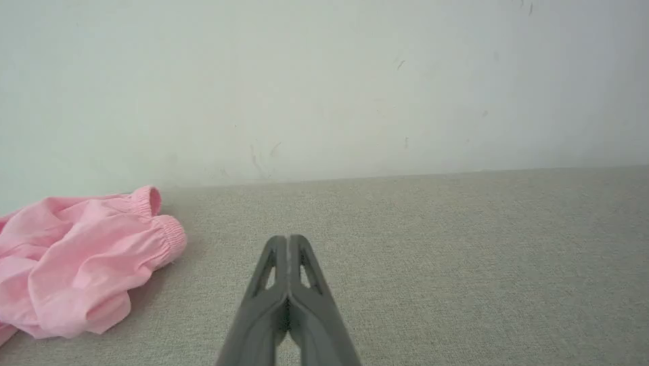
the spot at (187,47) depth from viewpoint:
48.2 centimeters.
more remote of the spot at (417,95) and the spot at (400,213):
The spot at (417,95).
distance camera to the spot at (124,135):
54.9 centimeters.
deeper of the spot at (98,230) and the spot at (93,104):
The spot at (93,104).
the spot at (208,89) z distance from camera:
52.1 centimeters.
